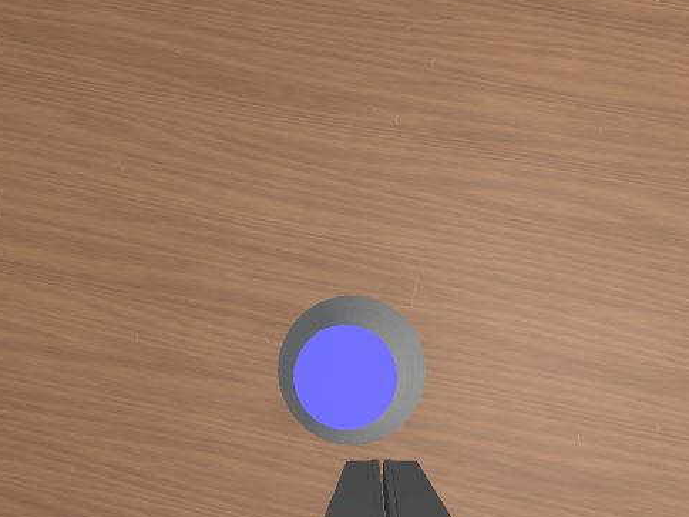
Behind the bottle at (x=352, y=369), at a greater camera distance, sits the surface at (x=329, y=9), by 15.9 centimeters.
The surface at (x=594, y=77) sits 33.9 centimeters from the camera.
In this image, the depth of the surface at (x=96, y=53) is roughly 35.4 centimeters.
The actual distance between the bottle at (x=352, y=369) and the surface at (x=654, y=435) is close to 19.9 centimeters.
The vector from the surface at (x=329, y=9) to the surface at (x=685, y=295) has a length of 23.1 centimeters.
